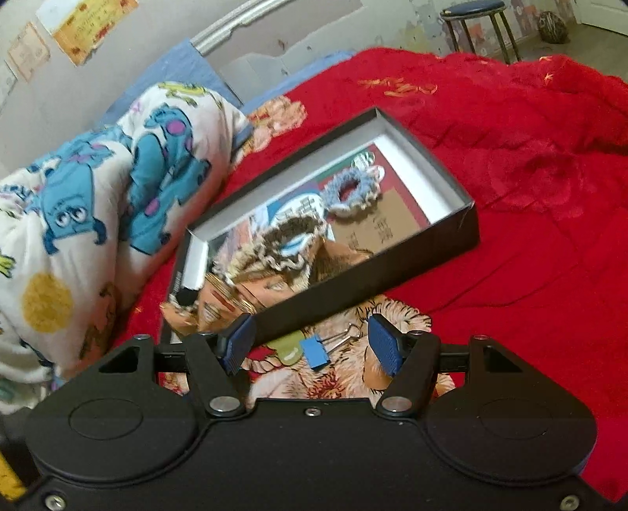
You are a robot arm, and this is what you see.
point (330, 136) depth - 34.9 cm.
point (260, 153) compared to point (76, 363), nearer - Point (76, 363).
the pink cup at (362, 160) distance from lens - Not in frame.
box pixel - (353, 283)
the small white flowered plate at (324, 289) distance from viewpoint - No small white flowered plate in view.
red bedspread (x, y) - (529, 196)
